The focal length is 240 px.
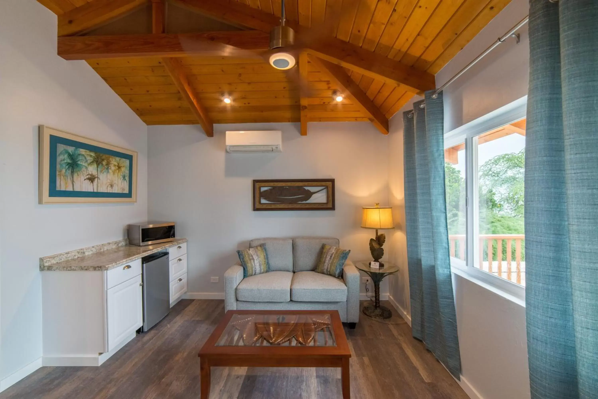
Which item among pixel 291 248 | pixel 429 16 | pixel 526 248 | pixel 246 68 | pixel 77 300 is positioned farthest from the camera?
pixel 291 248

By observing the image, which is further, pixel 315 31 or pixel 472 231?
pixel 472 231

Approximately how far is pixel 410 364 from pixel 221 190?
120 inches

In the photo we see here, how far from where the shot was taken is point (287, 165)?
3.60 meters

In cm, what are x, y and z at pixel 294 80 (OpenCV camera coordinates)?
(-3, -102, 207)

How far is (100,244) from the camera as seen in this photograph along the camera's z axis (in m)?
2.73

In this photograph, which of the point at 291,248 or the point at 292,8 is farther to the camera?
the point at 291,248

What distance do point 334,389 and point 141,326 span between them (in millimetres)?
2103

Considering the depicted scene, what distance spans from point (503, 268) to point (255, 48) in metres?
2.67

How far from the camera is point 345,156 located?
11.7 feet

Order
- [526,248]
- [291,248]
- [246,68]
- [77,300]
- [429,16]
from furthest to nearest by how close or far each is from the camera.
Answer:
1. [291,248]
2. [246,68]
3. [77,300]
4. [429,16]
5. [526,248]

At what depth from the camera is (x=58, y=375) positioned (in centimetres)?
201

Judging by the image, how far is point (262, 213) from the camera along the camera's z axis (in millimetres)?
3602

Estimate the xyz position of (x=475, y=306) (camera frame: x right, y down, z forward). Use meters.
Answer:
(1.28, 0.78, 1.76)

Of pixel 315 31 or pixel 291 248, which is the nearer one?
pixel 315 31

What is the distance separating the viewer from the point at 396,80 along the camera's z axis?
224 centimetres

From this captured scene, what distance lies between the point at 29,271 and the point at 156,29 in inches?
95.6

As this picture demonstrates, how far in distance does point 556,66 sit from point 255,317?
2517mm

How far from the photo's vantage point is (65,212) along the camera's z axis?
2365 mm

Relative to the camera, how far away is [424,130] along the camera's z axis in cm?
223

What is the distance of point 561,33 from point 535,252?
0.97 m

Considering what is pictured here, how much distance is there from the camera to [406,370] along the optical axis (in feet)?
6.66

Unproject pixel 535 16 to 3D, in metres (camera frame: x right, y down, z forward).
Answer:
(1.14, -0.88, 1.16)
